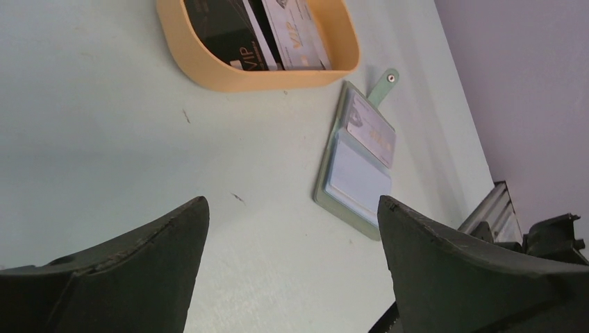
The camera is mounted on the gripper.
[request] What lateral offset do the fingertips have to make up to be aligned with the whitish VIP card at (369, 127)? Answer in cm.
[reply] right 8.7
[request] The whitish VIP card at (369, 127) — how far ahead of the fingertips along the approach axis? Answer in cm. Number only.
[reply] 17.4
